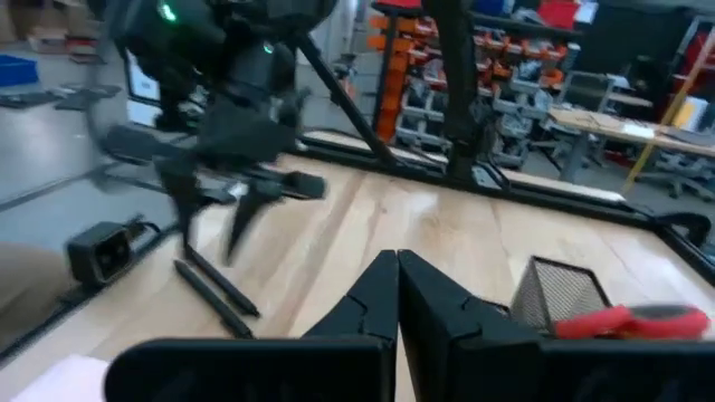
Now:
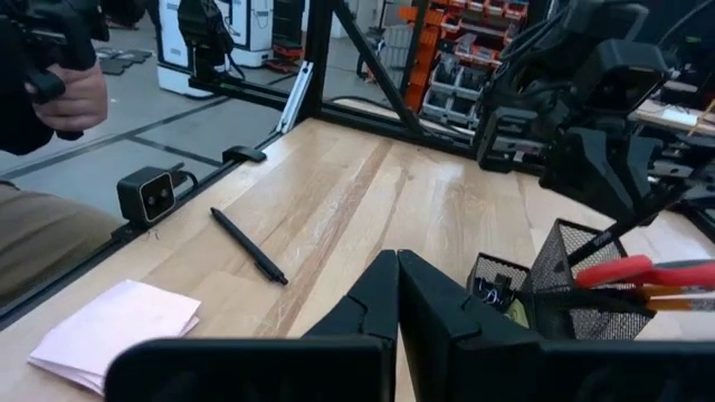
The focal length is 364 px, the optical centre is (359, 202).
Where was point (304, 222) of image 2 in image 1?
[274, 269]
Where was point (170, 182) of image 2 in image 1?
[126, 238]
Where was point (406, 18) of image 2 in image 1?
[375, 46]
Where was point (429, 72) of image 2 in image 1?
[400, 96]
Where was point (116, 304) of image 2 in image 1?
[58, 387]
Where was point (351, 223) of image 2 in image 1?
[324, 267]
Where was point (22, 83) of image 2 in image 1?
out of view
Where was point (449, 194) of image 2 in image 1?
[424, 227]
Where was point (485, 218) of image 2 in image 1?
[461, 250]
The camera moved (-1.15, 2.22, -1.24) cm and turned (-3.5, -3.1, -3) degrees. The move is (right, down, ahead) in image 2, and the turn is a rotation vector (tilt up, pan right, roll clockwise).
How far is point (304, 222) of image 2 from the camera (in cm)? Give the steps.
Same point in image 1: (274, 269)
Lens distortion: small
Without the rotation = (274, 269) rotated by (3.5, 3.1, 3) degrees = (292, 242)
Shift in y = 242 − 222 = 20 px
Pixels from centre = 242 − 202 = 40 px
Depth = (focal length × move down − pixels from centre × move ahead) ÷ shift = (364 × 2.22 − 40 × (-1.24)) ÷ 20 = (808.08 − (-49.6)) ÷ 20 = 857.68 ÷ 20 = 42.9 cm
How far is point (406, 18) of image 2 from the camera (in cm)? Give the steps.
Same point in image 1: (375, 46)
Lens distortion: small
Without the rotation = (375, 46) rotated by (3.5, 3.1, 3) degrees = (405, 20)
Shift in y = 20 − 18 = 2 px, too small to triangulate
Depth ≈ 240.4 cm
